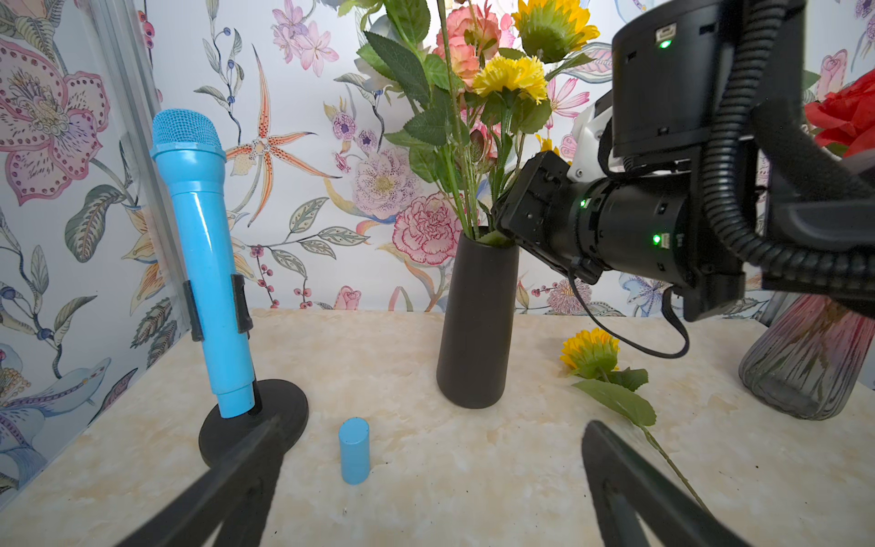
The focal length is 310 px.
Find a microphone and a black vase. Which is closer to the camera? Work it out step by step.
Microphone: at (203, 236), depth ≈ 24.3 cm
Black vase: at (475, 322), depth ≈ 35.4 cm
Depths: 24.3 < 35.4
Closer: microphone
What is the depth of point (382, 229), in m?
0.553
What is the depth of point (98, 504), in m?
0.284
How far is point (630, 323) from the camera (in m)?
0.612
